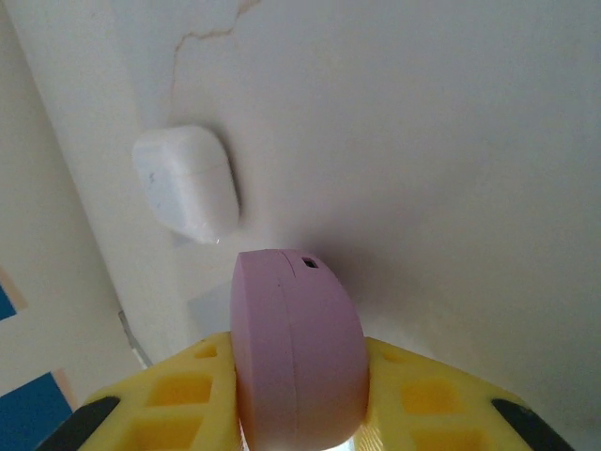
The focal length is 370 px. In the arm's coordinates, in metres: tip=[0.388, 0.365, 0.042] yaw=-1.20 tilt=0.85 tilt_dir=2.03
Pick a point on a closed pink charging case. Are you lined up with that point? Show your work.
Closed pink charging case: at (296, 348)
Where the gripper would land if lowered vertically: (362, 316)
Offset right in the picture ≈ 0.009 m (measured in the arm's xy plane; from this camera angle, the point appears left of the landing spot)
Offset up in the picture ≈ 0.020 m (measured in the arm's xy plane; from this camera angle, the point appears below the landing spot)
Picture right, in the arm's axes = (cos(yaw), sin(yaw)) = (cos(-1.20), sin(-1.20)) = (0.362, -0.932)
Picture up, in the arm's axes = (-sin(yaw), cos(yaw)) = (0.932, 0.362)
Move = offset right × picture right + offset up × picture up = 0.009 × (0.362, -0.932) + 0.020 × (0.932, 0.362) = (0.022, -0.001) m
New position = tip + move = (0.388, 0.365) + (0.022, -0.001) = (0.410, 0.364) m
Distance to move = √(0.022² + (-0.001)²) = 0.022 m
Lined up (within 0.02 m)? 0.022 ≥ 0.02, so no
